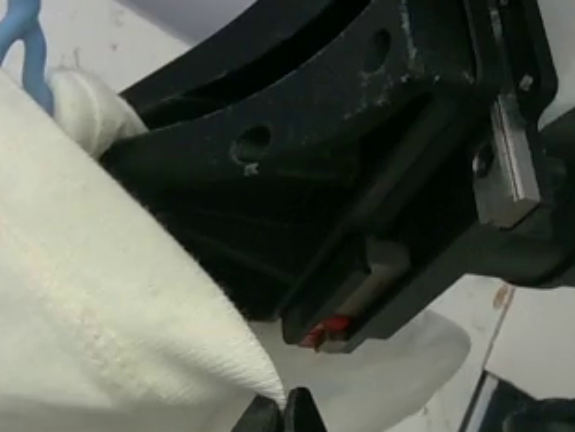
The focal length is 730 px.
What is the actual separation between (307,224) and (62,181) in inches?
2.16

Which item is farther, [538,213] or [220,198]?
[220,198]

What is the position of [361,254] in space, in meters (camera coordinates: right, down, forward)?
(0.016, 0.008, 0.157)

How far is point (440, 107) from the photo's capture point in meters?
0.125

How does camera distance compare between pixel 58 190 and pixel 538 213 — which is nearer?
pixel 538 213

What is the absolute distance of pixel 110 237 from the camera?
154 mm

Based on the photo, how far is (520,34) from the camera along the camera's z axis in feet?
0.428

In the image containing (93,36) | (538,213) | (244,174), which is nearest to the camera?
(538,213)

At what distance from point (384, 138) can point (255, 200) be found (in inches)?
1.53

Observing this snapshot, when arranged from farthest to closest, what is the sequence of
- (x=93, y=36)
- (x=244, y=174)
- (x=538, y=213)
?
(x=93, y=36)
(x=244, y=174)
(x=538, y=213)

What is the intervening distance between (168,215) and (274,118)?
0.130ft

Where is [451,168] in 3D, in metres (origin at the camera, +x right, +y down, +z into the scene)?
(0.031, -0.009, 0.140)

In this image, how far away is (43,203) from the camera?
155 millimetres

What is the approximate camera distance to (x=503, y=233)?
0.134 meters

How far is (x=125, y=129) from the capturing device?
0.550ft

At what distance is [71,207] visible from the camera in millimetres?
155

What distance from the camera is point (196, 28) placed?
763 mm

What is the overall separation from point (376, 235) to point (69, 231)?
6.5cm

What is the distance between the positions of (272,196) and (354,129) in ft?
0.127

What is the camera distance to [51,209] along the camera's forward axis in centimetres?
15.5

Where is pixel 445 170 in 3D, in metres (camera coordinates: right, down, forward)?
(0.031, -0.009, 0.142)

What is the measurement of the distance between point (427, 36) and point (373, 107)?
1.4 centimetres
